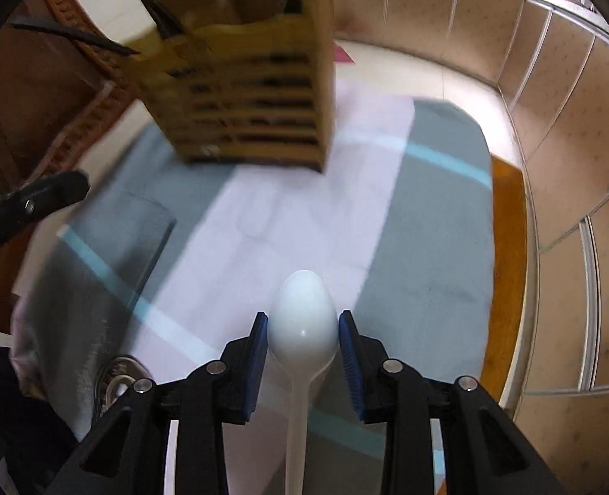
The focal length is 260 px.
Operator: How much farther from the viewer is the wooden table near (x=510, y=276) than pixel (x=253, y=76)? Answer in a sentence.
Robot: The wooden table near (x=510, y=276) is farther by 4.0cm.
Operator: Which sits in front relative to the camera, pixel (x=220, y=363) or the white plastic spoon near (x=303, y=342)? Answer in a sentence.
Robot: It looks like pixel (x=220, y=363) is nearer.
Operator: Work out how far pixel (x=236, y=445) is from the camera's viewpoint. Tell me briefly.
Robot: Looks like 12.2cm.
